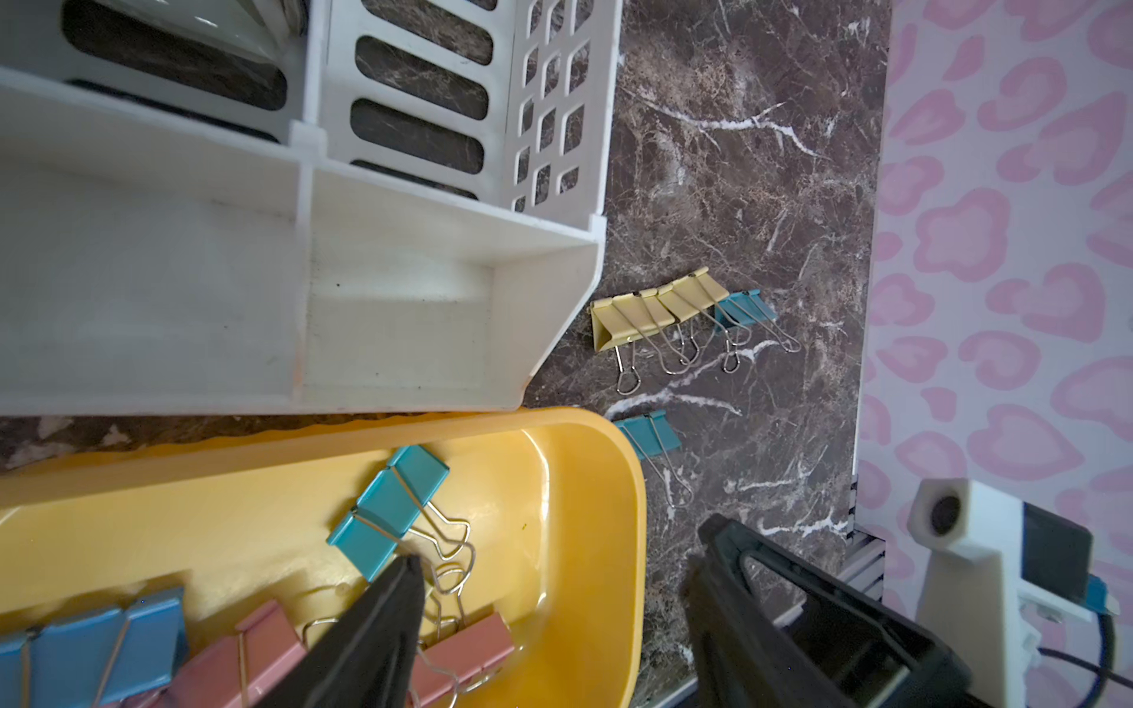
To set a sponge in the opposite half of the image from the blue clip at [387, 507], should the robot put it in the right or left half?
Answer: right
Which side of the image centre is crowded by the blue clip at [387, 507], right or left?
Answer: left
